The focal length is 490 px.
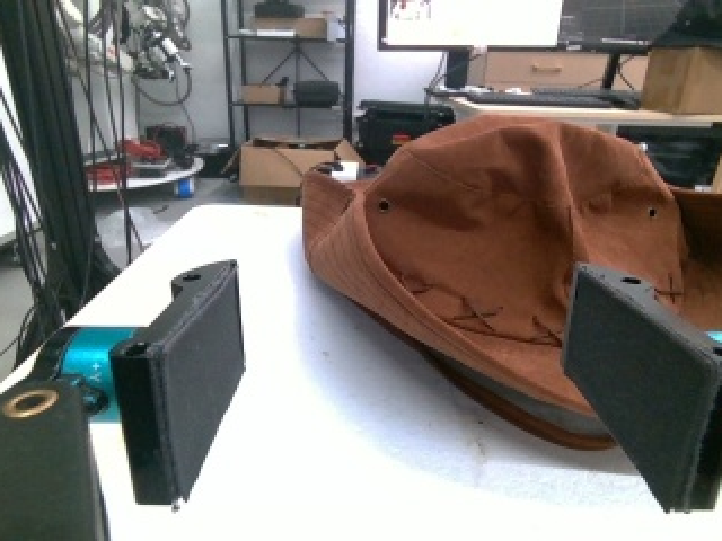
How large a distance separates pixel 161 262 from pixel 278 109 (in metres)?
2.921

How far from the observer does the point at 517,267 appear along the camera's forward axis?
0.278 metres

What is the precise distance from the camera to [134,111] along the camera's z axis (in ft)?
9.379

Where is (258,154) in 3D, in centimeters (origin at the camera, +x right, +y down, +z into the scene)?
(-52.6, -59.4, 250.3)

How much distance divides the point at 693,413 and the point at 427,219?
0.744 feet

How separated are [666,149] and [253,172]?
7.108 ft

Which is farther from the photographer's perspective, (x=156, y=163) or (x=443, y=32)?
(x=156, y=163)

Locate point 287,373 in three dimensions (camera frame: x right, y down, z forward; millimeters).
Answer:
(-36, 51, 241)

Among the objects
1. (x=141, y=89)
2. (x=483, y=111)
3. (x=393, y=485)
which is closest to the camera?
(x=393, y=485)

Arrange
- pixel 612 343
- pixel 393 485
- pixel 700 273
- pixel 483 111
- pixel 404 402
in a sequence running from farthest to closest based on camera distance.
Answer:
pixel 483 111 > pixel 700 273 > pixel 404 402 > pixel 393 485 > pixel 612 343

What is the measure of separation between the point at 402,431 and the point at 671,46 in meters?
1.655

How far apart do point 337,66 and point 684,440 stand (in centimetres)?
327.8

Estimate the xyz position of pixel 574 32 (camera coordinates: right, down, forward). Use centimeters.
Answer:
(75.1, -83.9, 172.2)

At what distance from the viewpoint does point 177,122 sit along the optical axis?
10.215 ft

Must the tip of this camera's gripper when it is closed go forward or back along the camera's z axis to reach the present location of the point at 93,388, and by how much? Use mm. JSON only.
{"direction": "back", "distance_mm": 39}

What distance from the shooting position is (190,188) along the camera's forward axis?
2.714 metres

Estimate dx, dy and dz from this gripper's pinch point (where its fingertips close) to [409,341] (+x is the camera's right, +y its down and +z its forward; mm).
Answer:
(18, 31, 155)

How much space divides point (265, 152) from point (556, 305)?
2384 mm

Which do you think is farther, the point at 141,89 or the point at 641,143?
the point at 141,89

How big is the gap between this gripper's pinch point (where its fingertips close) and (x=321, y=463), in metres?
0.103

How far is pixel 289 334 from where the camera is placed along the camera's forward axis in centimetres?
27.3

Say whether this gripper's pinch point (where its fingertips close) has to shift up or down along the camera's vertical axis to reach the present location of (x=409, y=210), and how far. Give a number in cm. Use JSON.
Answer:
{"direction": "up", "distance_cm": 4.3}

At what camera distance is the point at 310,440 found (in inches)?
7.84

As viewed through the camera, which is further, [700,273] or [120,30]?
[120,30]

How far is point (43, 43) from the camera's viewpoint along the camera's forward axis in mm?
964

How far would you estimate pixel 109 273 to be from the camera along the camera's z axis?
1.236 m

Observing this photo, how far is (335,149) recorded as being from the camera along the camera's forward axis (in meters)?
2.567
